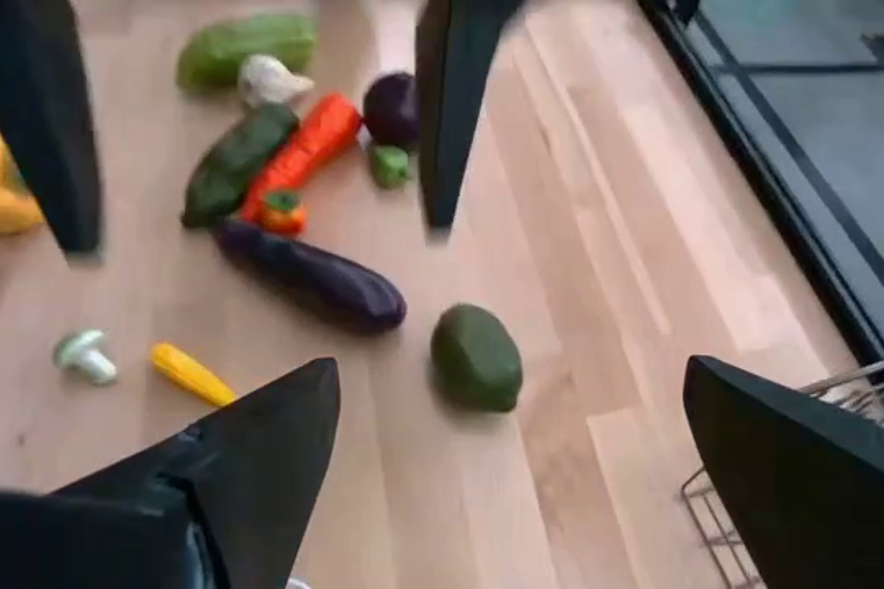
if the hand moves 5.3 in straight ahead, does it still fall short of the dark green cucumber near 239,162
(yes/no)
yes
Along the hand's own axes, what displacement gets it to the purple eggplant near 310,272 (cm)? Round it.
left: 11 cm / down: 6 cm / forward: 25 cm
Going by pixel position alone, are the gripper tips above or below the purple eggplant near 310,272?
below
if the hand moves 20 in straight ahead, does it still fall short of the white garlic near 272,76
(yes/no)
no
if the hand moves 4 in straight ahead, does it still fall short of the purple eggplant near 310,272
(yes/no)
yes
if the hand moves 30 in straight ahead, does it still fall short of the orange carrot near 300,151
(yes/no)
no
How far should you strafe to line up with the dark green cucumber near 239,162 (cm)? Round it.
left: 18 cm
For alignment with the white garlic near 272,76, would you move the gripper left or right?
left
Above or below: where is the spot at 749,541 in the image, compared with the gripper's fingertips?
below
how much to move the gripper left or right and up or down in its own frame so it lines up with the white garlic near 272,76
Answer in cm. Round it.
left: 17 cm / up: 7 cm
